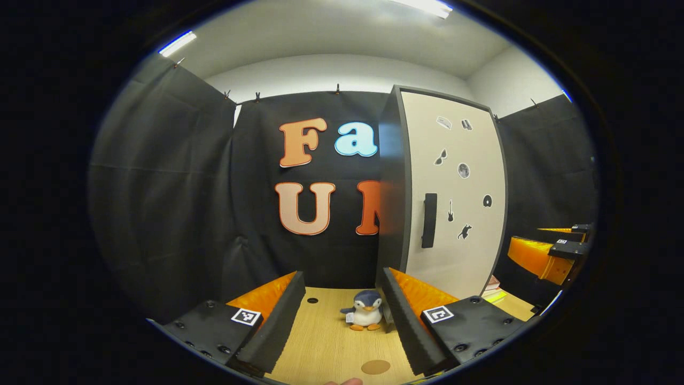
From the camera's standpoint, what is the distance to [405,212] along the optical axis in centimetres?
39.5

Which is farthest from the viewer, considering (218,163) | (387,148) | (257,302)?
(218,163)

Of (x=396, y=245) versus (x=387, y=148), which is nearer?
(x=396, y=245)

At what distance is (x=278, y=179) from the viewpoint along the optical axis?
914mm

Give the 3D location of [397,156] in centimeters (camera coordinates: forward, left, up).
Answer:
(45.7, -16.3, 12.2)

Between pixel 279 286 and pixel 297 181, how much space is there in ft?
2.730

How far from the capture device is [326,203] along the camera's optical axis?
0.881 meters

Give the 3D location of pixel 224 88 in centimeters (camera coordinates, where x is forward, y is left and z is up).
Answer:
(93.9, 101.6, 104.9)

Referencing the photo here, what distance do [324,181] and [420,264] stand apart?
66.3 cm

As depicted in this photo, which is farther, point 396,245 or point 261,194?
point 261,194

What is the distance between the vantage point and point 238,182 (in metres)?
0.866

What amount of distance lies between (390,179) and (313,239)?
0.560 metres

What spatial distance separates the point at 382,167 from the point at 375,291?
551 mm

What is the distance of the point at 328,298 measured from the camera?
74.7 cm

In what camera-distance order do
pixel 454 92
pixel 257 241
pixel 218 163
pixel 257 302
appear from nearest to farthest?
pixel 257 302 → pixel 218 163 → pixel 257 241 → pixel 454 92

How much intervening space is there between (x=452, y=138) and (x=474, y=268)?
0.461 m

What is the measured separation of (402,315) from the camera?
0.236ft

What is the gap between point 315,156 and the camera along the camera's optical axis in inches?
36.00

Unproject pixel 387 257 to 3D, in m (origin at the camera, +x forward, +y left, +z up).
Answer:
(0.546, -0.163, -0.250)

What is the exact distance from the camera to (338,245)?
2.852 feet

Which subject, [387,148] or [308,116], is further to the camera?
[308,116]

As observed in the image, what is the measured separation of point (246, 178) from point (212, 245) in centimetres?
47.2

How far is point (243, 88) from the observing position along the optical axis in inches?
37.12
